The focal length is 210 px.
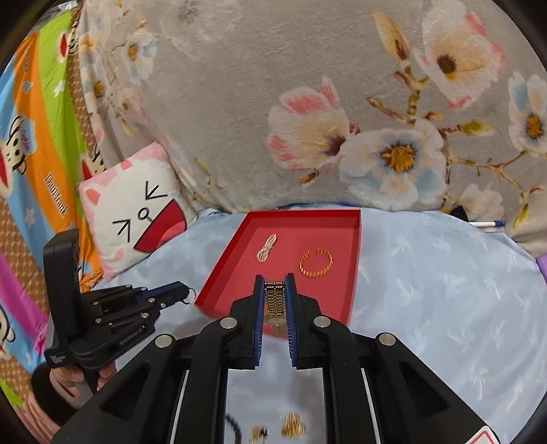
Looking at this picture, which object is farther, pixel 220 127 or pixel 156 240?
pixel 156 240

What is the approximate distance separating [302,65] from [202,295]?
415mm

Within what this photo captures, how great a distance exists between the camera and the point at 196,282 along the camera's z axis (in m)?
0.426

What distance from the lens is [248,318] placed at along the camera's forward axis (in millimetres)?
82

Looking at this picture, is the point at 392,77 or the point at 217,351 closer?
the point at 217,351

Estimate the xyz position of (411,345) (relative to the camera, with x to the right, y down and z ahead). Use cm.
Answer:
(18.4, 15.6, 20.9)

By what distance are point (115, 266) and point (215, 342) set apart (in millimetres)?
639

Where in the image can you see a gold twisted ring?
[316, 263]

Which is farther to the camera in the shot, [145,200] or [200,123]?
[145,200]

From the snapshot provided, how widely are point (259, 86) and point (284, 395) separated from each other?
1.579 ft

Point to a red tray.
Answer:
[356,260]

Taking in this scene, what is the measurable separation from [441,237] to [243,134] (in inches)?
17.54

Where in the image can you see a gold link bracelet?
(275, 304)

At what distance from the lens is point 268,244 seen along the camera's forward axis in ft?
1.398

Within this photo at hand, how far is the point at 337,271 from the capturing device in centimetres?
34.1

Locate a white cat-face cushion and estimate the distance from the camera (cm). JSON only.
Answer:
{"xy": [137, 208], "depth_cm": 51.2}

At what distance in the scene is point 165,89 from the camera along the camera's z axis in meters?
0.374

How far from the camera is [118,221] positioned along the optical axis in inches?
19.20

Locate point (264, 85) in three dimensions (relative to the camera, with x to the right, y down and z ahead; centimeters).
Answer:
(-1.8, -25.4, 31.0)

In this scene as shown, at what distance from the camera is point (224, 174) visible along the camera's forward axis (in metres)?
0.527

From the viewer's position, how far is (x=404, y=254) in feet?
1.023
